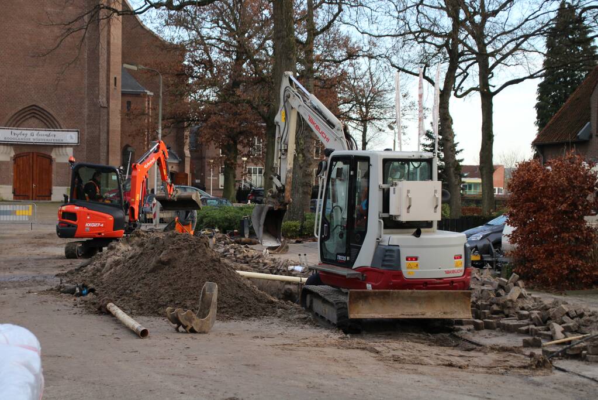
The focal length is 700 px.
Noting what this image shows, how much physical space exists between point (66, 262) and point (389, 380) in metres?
13.6

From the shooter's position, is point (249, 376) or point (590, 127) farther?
point (590, 127)

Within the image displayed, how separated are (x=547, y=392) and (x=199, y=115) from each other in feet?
119

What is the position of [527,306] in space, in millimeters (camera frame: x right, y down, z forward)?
(3657, 1702, 11125)

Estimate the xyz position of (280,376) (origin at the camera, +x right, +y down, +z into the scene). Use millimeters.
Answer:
(-184, 1784, 7051)

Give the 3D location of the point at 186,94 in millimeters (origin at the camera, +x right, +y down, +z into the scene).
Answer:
(-6364, -5935, 39219)

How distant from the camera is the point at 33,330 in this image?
9.59 meters

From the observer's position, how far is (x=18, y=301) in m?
12.2

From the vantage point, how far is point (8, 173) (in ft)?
155

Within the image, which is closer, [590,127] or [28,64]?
[590,127]

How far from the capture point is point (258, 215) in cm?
1548

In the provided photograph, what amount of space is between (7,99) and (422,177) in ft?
142

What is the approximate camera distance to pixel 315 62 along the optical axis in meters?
32.6

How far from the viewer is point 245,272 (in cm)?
1389

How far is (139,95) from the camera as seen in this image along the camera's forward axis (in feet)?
211

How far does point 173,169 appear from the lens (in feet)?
220

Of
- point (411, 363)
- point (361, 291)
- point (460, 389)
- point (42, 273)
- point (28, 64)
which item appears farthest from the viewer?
point (28, 64)

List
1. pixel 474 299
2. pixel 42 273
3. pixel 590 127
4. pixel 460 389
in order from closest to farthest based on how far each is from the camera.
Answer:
pixel 460 389, pixel 474 299, pixel 42 273, pixel 590 127

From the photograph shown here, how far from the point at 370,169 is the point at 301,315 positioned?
109 inches

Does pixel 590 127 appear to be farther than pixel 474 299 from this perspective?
Yes

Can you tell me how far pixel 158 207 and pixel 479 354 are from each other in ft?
47.0

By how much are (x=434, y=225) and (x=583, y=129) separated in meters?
29.4

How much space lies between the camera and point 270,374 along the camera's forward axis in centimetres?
711
